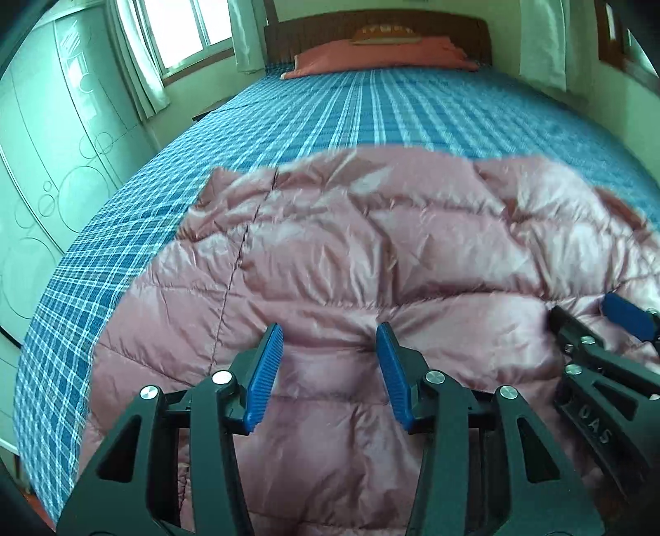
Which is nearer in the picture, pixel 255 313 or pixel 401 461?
pixel 401 461

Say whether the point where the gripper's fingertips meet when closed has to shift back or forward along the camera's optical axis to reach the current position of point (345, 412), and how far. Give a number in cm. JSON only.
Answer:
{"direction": "back", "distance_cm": 2.9}

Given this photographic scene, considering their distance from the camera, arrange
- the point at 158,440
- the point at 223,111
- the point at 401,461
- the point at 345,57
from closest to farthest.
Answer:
the point at 158,440 < the point at 401,461 < the point at 223,111 < the point at 345,57

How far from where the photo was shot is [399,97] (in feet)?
1.574

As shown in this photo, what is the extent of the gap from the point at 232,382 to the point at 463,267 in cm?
12.2

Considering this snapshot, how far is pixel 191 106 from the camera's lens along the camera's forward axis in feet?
5.452

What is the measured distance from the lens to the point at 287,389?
0.359 feet

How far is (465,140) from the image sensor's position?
1.000 feet

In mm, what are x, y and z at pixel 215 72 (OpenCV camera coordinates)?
(-926, -1598, 1422)

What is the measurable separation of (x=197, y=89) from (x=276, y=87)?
1.426m

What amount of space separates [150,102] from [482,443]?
8.861 ft

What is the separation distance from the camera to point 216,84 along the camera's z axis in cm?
151.0

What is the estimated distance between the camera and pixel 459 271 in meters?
0.124

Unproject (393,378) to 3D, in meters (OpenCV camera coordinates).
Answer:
(0.022, 0.039, 0.082)

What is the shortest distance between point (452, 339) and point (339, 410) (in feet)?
0.210

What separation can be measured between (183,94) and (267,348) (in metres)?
2.512

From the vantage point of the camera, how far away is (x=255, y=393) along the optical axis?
0.072 metres

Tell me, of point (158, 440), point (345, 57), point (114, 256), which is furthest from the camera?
point (345, 57)

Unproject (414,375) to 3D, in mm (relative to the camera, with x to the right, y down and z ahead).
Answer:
(28, 35, 76)

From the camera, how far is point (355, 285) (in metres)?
0.133

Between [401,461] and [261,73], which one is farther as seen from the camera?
[261,73]

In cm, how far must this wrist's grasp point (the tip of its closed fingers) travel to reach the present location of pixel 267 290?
4.3

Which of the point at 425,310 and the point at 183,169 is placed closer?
the point at 425,310

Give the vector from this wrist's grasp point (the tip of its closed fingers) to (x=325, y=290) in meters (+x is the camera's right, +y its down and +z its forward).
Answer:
(-0.002, -0.024, 0.004)

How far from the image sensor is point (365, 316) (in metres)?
0.126

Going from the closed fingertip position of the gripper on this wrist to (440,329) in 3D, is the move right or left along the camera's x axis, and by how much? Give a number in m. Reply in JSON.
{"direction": "right", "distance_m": 0.054}

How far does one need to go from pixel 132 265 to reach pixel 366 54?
131.2cm
